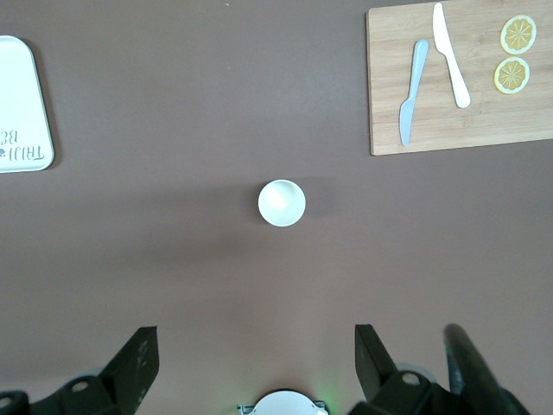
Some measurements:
How far back from the lens is pixel (331,106)? I need it in millimeters.
584 mm
Quick one: depth of pixel (328,47)? I need it in millimeters.
562 mm
How far into the scene is pixel (61,24), counting from the camera? I need it in millimeters.
549 mm
How far away from the viewer does pixel (539,47) sit? I need it in millimeters.
559 mm
Distance between pixel (328,47) and pixel (61,24) please
I need it in millimeters.
446 mm
